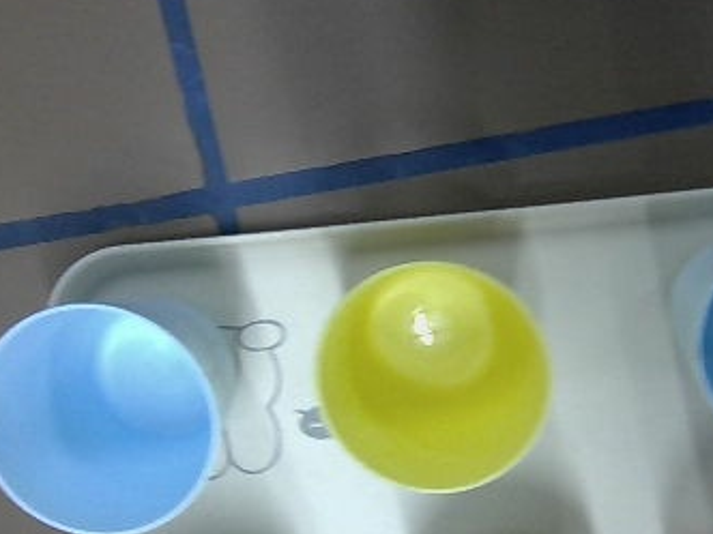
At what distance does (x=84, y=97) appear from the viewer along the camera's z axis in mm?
356

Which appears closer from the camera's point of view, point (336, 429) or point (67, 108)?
point (336, 429)

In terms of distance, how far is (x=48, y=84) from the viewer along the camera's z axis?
35.6 cm

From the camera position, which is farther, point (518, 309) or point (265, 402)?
point (265, 402)

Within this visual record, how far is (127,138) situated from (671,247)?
191mm

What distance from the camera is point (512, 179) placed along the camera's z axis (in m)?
0.344

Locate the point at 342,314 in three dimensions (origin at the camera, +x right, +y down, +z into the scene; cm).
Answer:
(-0.4, 1.6, 33.1)

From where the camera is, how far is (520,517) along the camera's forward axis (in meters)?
0.349

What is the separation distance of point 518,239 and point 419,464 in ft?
0.281

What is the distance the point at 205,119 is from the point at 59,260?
7.1 cm

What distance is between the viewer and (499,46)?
1.124 feet

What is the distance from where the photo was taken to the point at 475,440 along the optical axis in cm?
32.1

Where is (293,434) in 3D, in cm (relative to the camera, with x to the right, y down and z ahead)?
(-2.2, 5.9, 35.4)

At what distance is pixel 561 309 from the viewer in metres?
0.342

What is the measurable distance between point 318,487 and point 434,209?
108 millimetres

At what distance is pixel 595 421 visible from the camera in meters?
0.344

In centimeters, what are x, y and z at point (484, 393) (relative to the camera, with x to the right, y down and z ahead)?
(4.3, 4.3, 33.3)

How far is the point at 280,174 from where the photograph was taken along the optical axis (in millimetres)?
351

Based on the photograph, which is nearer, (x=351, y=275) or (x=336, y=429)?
(x=336, y=429)

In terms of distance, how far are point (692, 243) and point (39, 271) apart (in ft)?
0.744

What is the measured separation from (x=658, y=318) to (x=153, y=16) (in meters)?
0.201
